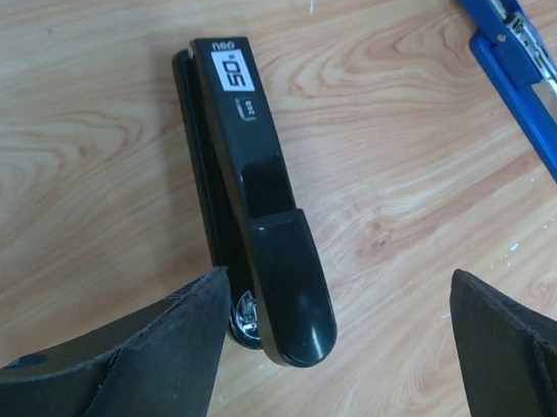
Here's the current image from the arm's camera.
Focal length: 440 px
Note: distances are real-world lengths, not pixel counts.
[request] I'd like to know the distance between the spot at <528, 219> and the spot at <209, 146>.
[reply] Roughly 9.7 in.
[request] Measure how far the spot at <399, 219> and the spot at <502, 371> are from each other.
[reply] Roughly 7.1 in.
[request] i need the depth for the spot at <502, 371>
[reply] Roughly 3.7 in.
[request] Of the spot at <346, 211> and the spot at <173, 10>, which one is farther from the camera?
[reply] The spot at <346, 211>.
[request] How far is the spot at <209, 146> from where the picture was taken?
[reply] Roughly 8.5 in.
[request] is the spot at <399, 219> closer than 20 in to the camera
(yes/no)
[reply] Yes.
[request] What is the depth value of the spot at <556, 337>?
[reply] Roughly 3.2 in.
